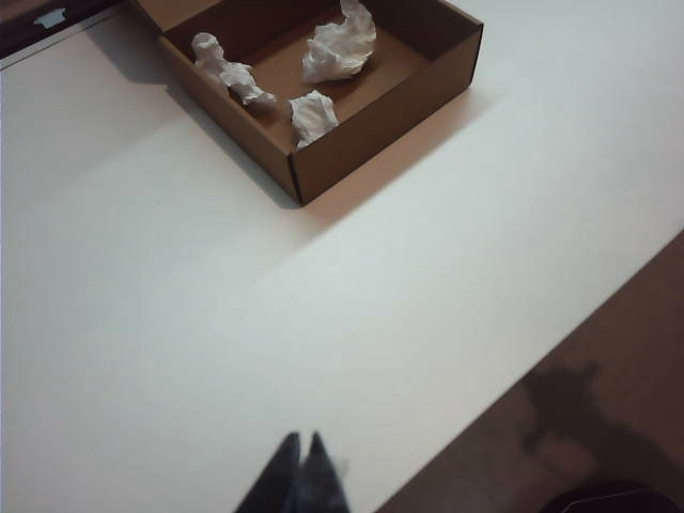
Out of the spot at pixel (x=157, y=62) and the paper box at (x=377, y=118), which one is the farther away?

Probably the spot at pixel (x=157, y=62).

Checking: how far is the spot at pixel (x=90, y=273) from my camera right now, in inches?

The depth is 14.7 in.

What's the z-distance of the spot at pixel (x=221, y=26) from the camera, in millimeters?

The camera is 434 mm from the spot at pixel (x=221, y=26).

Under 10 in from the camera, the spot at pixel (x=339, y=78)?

no

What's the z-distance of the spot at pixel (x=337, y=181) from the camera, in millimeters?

Roughly 403 mm from the viewpoint.

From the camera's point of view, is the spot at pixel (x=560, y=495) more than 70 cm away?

yes

